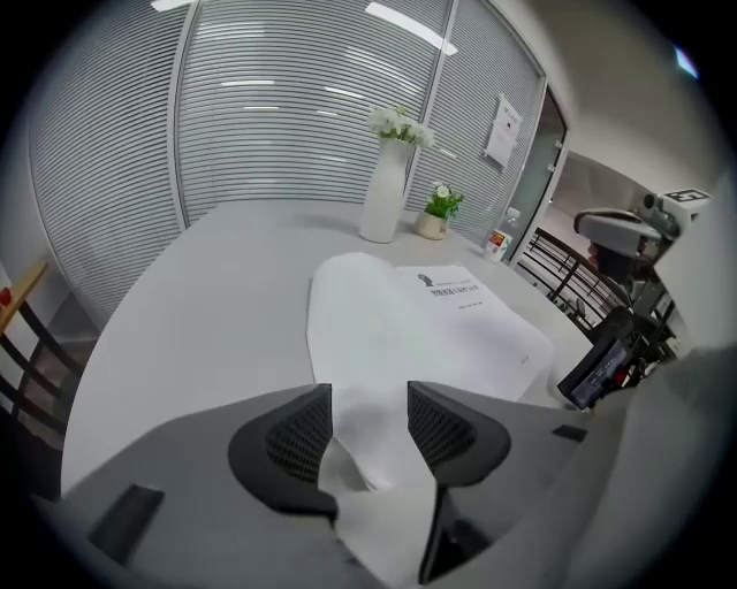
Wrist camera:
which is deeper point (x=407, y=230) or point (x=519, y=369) Point (x=407, y=230)
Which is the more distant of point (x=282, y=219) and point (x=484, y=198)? Point (x=484, y=198)
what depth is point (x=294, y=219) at Approx. 484 mm
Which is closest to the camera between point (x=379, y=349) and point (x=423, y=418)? Point (x=423, y=418)
